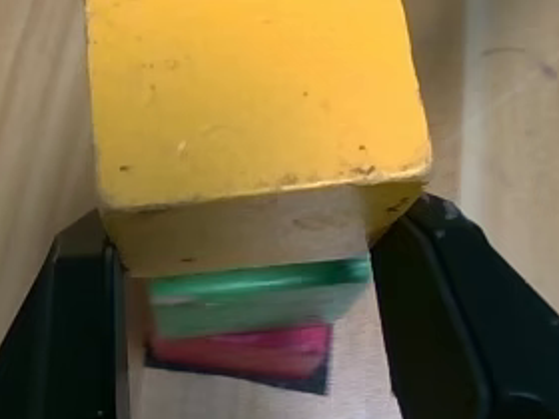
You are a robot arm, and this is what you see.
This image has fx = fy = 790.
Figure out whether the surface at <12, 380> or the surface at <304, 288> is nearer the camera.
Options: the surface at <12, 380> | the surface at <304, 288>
the surface at <12, 380>
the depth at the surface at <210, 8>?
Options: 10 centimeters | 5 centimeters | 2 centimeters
10 centimeters
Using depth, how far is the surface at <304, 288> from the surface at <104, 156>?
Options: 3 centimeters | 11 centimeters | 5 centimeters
5 centimeters
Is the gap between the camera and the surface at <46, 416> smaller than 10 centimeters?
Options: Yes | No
Yes
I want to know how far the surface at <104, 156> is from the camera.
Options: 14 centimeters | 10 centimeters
10 centimeters
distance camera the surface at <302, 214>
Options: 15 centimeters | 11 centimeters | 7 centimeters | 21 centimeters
11 centimeters
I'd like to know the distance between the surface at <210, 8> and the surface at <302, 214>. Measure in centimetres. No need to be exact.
3 centimeters
